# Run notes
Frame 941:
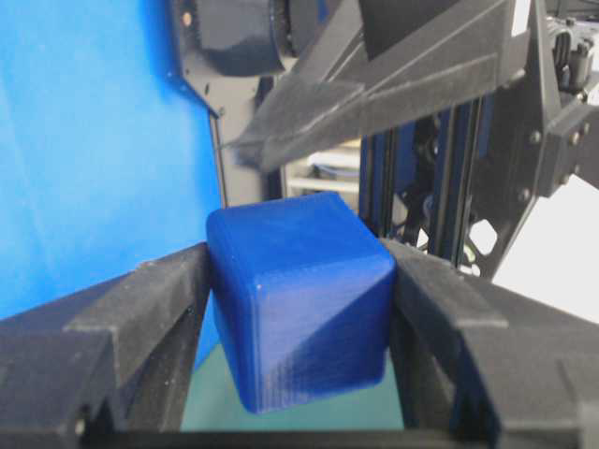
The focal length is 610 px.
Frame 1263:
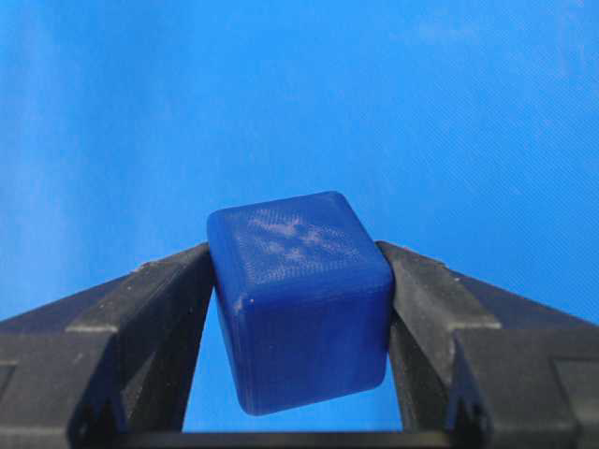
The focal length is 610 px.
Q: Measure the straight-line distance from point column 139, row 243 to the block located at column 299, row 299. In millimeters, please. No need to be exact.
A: 124 mm
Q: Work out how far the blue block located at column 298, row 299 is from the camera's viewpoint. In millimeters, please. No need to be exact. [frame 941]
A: 139 mm
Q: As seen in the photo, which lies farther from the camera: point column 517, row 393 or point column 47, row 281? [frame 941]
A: Point column 47, row 281
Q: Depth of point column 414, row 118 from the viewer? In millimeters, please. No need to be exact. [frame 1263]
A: 253 mm
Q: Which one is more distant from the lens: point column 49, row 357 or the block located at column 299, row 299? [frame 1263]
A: The block located at column 299, row 299
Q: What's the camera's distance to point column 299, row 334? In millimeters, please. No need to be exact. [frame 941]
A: 143 mm
